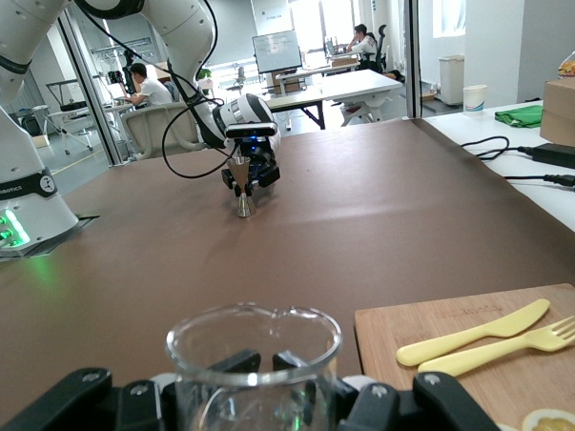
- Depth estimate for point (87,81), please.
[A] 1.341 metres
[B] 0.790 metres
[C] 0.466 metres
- A
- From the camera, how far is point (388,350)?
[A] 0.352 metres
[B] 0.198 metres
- A
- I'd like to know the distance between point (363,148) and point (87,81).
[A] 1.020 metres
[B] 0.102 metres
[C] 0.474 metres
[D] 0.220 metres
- A
